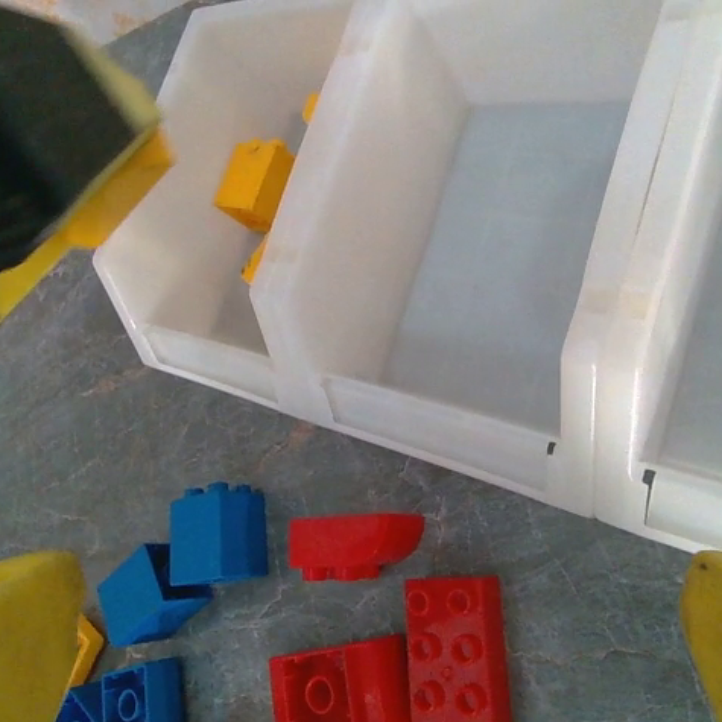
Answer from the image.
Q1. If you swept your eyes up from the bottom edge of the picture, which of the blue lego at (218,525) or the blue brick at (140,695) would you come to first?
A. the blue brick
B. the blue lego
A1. A

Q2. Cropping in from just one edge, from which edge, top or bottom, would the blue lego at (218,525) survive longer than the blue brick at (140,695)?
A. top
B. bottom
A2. B

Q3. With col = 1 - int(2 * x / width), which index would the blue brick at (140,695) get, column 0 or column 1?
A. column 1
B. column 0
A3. A

